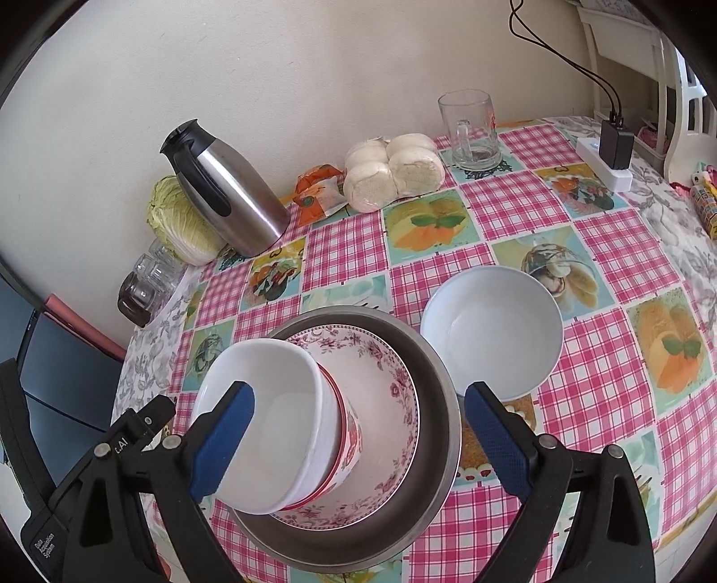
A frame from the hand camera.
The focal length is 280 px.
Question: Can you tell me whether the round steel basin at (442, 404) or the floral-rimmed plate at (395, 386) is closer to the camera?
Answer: The round steel basin.

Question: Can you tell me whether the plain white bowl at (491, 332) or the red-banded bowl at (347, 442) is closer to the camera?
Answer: The red-banded bowl.

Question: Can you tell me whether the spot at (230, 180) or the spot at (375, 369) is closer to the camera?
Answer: The spot at (375, 369).

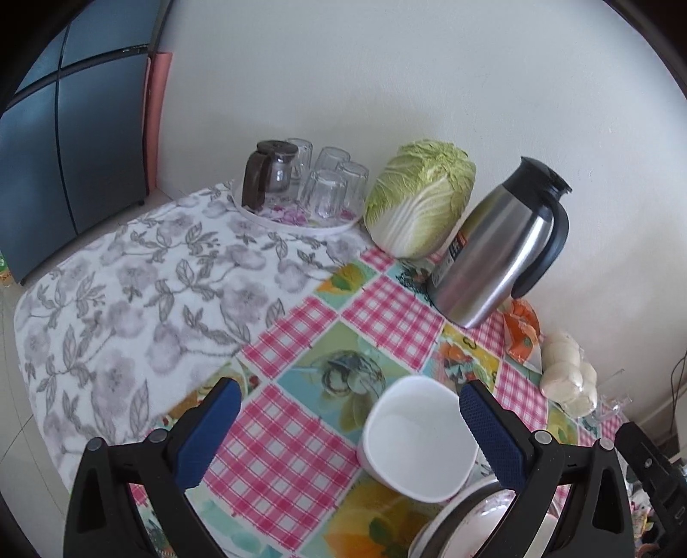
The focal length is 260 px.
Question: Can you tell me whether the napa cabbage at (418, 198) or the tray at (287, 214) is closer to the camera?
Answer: The napa cabbage.

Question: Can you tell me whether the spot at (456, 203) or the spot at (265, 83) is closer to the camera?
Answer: The spot at (456, 203).

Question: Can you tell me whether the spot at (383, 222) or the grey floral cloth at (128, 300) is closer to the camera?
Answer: The grey floral cloth at (128, 300).

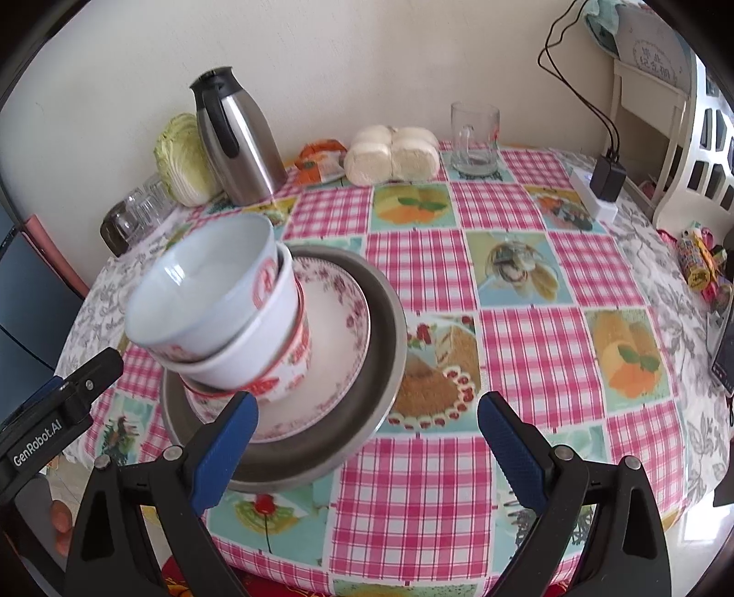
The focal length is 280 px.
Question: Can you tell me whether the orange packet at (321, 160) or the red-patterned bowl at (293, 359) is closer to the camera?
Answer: The red-patterned bowl.

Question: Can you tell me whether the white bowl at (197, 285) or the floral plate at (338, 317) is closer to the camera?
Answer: The white bowl.

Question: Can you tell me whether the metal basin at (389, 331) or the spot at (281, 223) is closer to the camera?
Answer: The metal basin at (389, 331).

